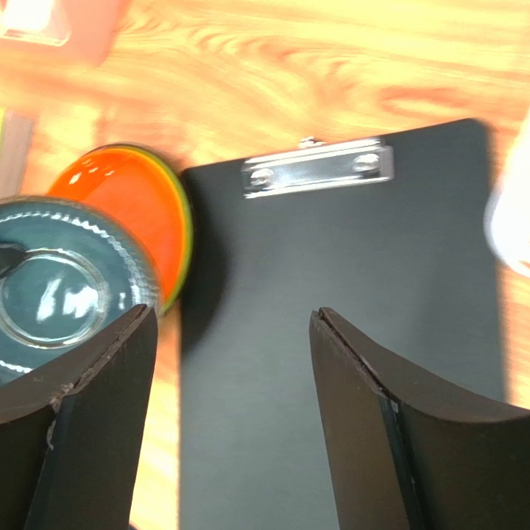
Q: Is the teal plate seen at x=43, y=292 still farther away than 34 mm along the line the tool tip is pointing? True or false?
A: True
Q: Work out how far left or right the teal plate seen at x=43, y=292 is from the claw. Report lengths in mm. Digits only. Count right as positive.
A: -109
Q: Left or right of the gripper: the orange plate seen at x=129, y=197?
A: left
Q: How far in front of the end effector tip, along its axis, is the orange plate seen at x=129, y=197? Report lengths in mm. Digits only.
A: 199
